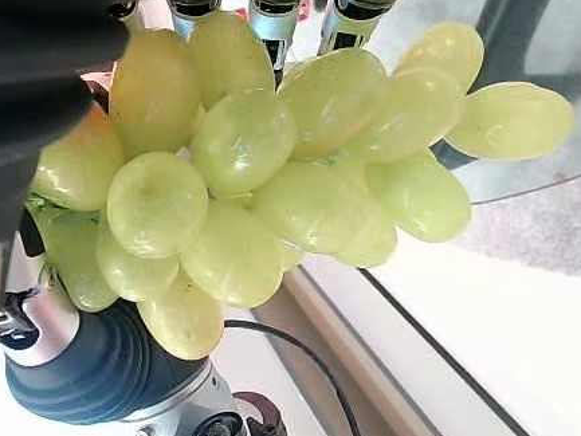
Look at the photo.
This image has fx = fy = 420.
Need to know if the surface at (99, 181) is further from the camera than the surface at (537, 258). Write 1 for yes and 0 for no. 0
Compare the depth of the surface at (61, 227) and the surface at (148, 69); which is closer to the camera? The nearer one is the surface at (148, 69).
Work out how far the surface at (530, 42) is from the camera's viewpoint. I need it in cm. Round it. 56 centimeters from the camera.
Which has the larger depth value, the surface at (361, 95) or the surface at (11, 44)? The surface at (361, 95).
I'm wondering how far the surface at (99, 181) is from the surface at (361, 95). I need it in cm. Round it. 6 centimeters or so.
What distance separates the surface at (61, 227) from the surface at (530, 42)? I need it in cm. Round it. ~60 centimeters
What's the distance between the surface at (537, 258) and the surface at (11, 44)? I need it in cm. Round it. Around 125 centimeters, point to point.
